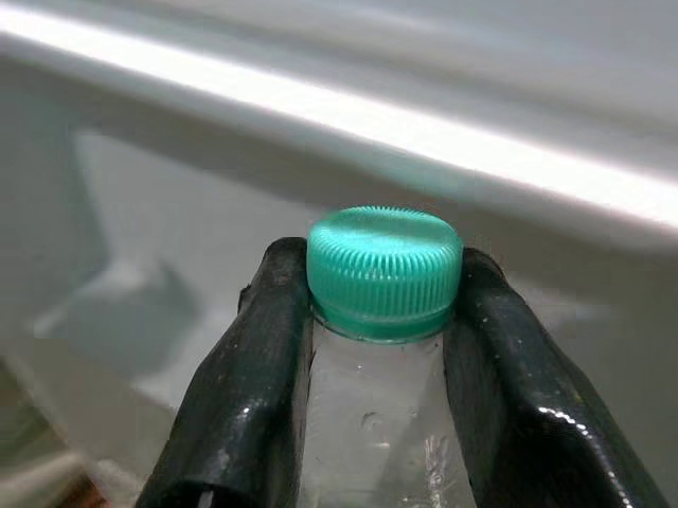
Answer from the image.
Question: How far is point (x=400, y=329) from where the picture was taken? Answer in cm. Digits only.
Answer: 7.6

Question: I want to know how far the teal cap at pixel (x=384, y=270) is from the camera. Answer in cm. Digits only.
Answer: 7.1

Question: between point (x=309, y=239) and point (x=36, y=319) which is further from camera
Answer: point (x=36, y=319)

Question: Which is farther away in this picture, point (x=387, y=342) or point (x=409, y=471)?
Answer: point (x=409, y=471)

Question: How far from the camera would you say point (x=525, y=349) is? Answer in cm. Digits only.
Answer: 6.2

